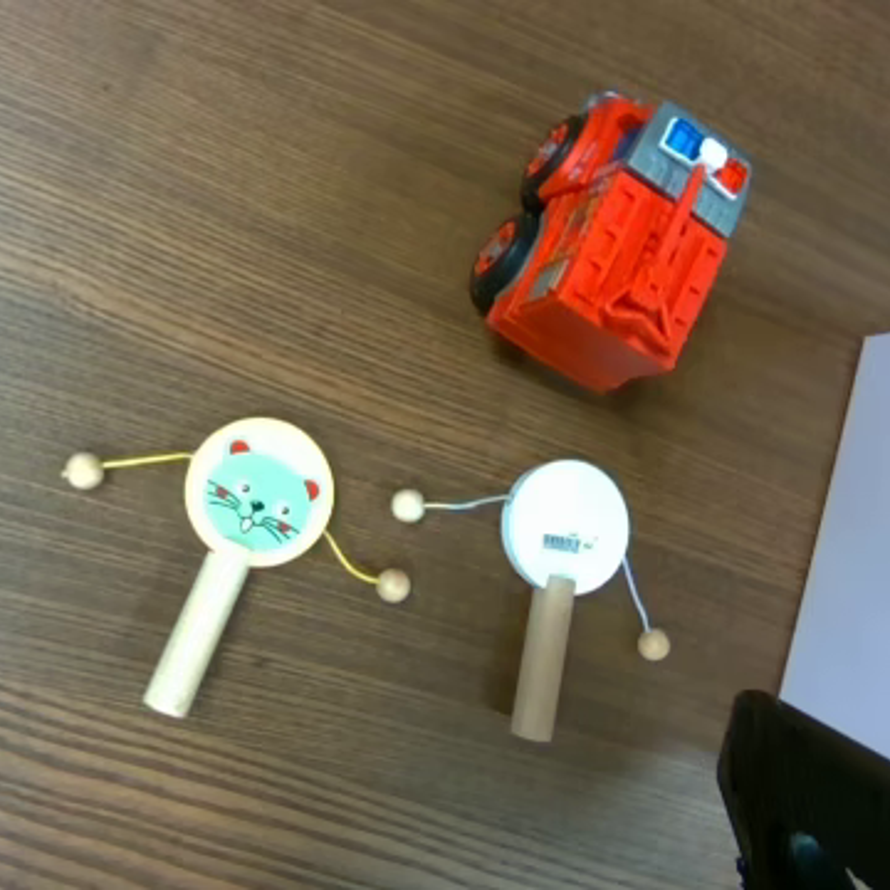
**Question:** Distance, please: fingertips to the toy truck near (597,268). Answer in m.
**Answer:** 0.181 m

